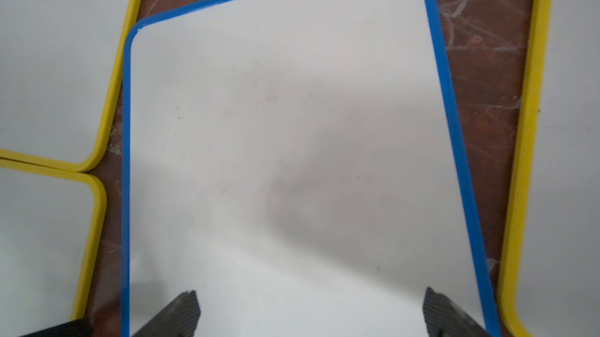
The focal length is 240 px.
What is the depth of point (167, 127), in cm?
16.8
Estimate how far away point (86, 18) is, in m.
0.191
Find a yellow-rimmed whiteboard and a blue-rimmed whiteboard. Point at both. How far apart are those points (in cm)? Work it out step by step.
Yellow-rimmed whiteboard: pixel (580, 270), depth ~ 11.1 cm
Blue-rimmed whiteboard: pixel (299, 206), depth ~ 14.2 cm
Gap across the image ~ 13.3 cm
Depth gap = 14.2 - 11.1 = 3.1 cm
Total distance = sqrt(gap across the image**2 + depth gap**2) = sqrt(13.3**2 + 3.1**2) = 13.7 cm
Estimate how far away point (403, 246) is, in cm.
12.8
